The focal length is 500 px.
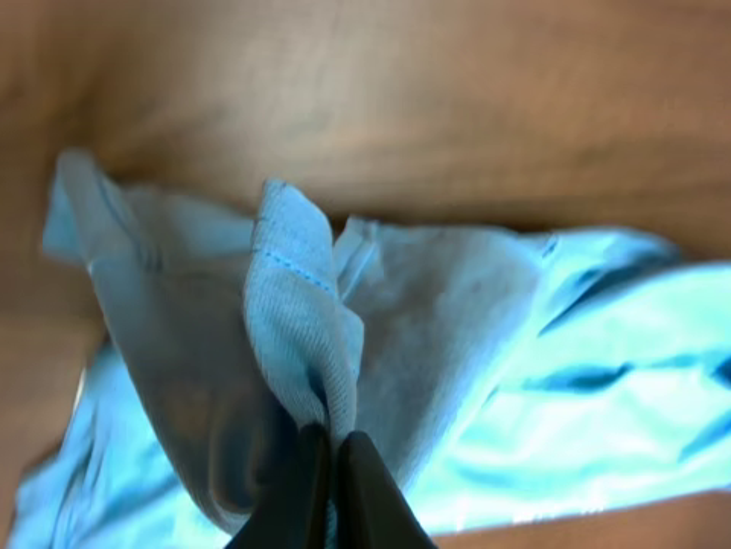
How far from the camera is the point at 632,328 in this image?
338 mm

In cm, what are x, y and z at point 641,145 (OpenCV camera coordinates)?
(18.2, -8.5, 33.6)

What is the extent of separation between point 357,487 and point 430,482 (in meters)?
0.311

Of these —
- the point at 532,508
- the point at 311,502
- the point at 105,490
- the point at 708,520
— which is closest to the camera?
the point at 311,502

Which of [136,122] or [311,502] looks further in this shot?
[136,122]

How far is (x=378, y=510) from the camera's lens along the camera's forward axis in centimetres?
6.3

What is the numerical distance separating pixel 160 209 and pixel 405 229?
0.445 ft

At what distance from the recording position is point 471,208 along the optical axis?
0.307 metres

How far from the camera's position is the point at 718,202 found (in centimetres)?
37.5

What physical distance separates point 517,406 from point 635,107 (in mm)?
211

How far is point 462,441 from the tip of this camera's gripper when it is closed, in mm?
278

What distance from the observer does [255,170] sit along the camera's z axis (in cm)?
25.9

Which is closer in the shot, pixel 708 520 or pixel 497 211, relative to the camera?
pixel 497 211

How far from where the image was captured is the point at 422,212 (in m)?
0.298

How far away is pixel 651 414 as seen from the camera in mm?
378

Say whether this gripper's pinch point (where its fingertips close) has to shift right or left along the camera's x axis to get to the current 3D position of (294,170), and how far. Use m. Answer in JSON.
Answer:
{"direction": "left", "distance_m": 0.032}

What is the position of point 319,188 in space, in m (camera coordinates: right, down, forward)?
(-0.026, -0.048, 0.273)

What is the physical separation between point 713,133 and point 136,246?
0.380 metres

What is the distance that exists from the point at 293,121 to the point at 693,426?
1.245 ft

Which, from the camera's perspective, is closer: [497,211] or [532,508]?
[497,211]

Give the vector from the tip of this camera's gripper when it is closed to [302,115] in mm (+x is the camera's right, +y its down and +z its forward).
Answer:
(-27, -117, 162)

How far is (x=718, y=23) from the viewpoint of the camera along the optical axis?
32.2cm

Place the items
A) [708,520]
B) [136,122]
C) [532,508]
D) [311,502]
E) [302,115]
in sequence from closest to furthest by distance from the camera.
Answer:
1. [311,502]
2. [136,122]
3. [302,115]
4. [532,508]
5. [708,520]

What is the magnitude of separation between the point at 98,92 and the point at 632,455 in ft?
1.431

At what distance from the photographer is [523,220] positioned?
0.322 meters

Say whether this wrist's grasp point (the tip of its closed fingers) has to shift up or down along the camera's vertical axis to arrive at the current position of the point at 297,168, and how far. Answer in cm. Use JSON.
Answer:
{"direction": "up", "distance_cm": 9.1}

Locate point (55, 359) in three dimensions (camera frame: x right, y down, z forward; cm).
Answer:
(-16.9, 4.6, 25.8)
